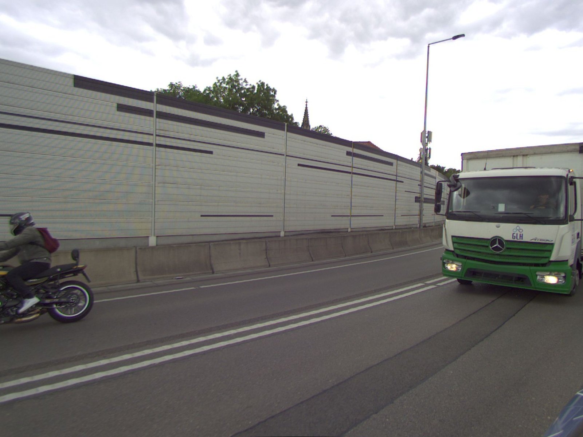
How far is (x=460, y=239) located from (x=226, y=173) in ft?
24.7

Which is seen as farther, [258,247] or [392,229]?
[392,229]

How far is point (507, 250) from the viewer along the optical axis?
686cm

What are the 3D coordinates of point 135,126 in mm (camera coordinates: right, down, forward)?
(-4320, -2450, 10105)

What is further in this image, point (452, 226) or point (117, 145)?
point (117, 145)

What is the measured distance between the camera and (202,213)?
11604 millimetres

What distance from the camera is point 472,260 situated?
24.0ft

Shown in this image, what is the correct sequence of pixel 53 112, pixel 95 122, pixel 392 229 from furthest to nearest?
1. pixel 392 229
2. pixel 95 122
3. pixel 53 112

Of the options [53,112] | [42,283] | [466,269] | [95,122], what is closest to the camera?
[42,283]

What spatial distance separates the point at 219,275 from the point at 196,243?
1.09 meters

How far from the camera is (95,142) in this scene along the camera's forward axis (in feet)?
31.2

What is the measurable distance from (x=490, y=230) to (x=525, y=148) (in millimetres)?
2430

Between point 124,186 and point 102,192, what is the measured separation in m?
0.57

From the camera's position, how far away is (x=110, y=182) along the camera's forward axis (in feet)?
32.2

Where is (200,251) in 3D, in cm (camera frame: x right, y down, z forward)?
(-252, 87, 1010)

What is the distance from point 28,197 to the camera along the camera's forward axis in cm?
870

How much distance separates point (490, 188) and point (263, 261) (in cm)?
661

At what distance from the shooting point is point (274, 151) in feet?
44.1

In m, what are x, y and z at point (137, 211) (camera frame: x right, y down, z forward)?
(-4.35, -0.18, 10.28)

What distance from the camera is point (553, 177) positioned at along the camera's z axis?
6617 mm

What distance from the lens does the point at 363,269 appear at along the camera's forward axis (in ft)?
35.6

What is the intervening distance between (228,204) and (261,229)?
5.38 feet

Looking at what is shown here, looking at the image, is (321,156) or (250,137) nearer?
(250,137)
